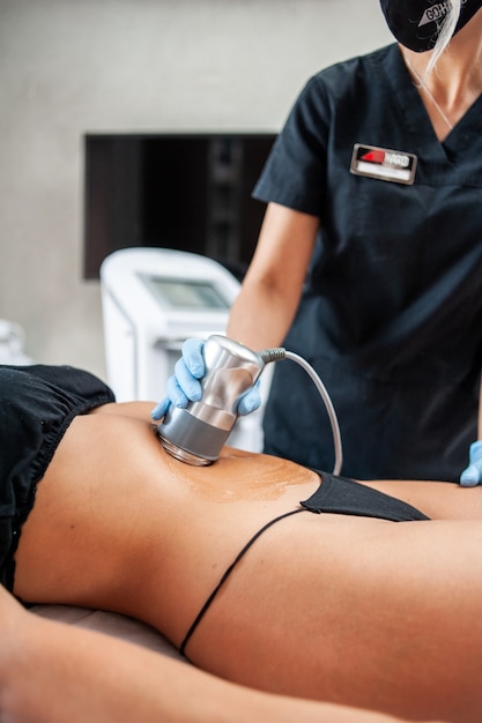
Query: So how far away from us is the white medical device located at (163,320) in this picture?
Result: 2.96 m.
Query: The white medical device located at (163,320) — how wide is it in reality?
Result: 0.37 m.
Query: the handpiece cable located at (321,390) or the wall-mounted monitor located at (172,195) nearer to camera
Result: The handpiece cable.
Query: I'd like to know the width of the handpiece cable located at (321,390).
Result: 0.01 m.
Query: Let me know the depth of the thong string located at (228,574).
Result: 1.48 m.
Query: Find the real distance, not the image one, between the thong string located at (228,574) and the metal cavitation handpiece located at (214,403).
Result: 0.25 m.
